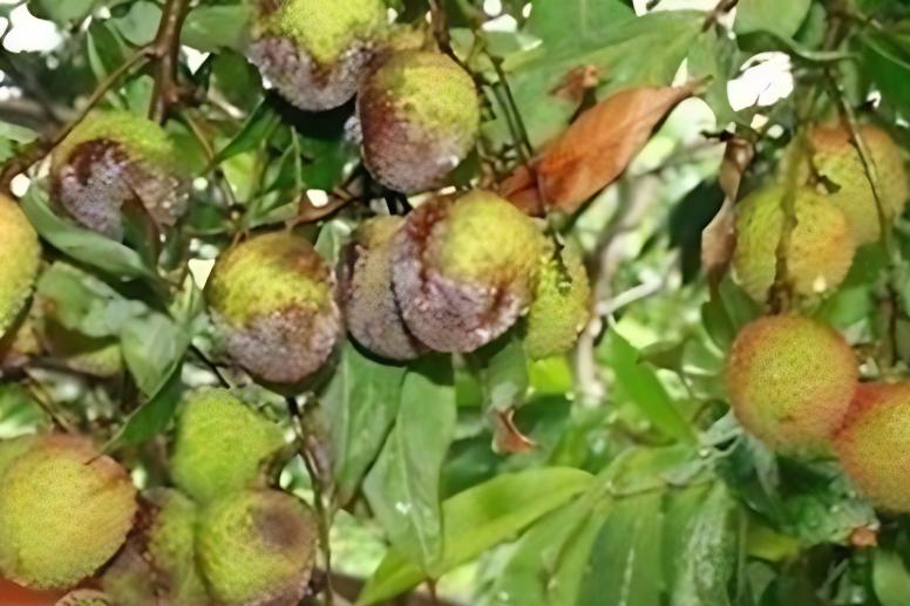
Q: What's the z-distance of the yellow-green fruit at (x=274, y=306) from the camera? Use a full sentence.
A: The camera depth at the yellow-green fruit at (x=274, y=306) is 0.447 m.
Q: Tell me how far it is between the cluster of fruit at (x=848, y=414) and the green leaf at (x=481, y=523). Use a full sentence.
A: Measured point to point, the cluster of fruit at (x=848, y=414) and the green leaf at (x=481, y=523) are 0.120 m apart.
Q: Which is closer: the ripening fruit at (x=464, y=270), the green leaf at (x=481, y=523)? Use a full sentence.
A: When the ripening fruit at (x=464, y=270) and the green leaf at (x=481, y=523) are compared by distance to the camera, the closer is the ripening fruit.
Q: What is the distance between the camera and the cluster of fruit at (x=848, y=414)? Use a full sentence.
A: Measured from the camera, the cluster of fruit at (x=848, y=414) is 0.500 m away.
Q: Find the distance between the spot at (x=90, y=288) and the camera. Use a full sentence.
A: From the viewpoint of this photo, the spot at (x=90, y=288) is 0.464 m away.
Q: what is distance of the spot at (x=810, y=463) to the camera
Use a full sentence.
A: The distance from the camera to the spot at (x=810, y=463) comes out to 0.518 m.
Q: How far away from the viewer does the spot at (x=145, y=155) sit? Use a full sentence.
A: The camera is separated from the spot at (x=145, y=155) by 0.454 m.
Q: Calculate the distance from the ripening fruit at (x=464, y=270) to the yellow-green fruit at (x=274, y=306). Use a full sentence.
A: A string stretched from the ripening fruit at (x=464, y=270) to the yellow-green fruit at (x=274, y=306) would measure 0.040 m.
